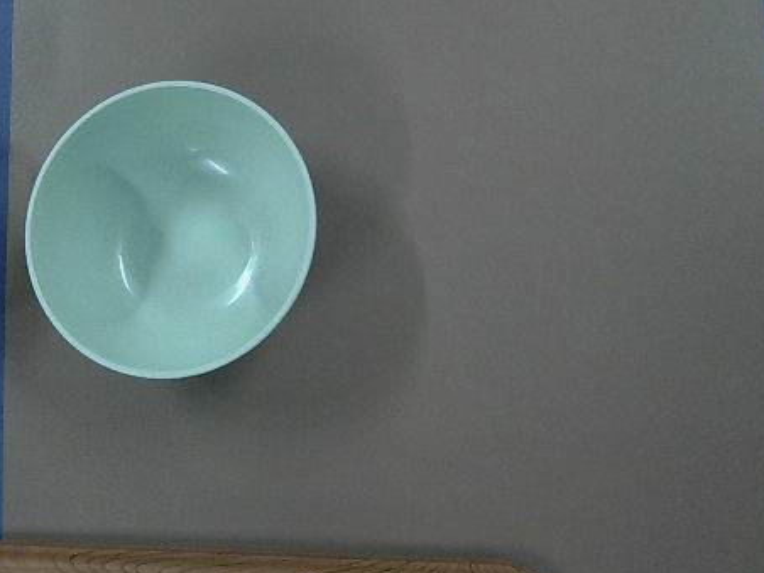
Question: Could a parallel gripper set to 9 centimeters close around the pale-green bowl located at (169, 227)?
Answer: no

